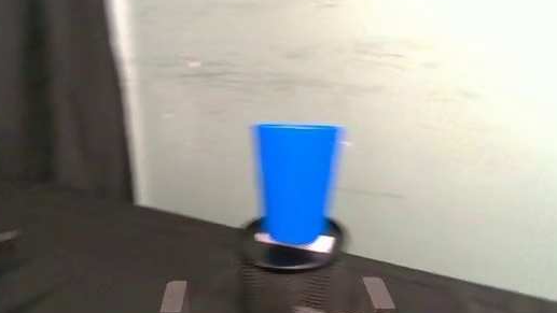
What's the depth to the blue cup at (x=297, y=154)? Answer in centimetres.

28.0 centimetres.

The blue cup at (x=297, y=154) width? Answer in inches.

2.0 inches.

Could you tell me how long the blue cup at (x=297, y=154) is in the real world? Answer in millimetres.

84 millimetres.

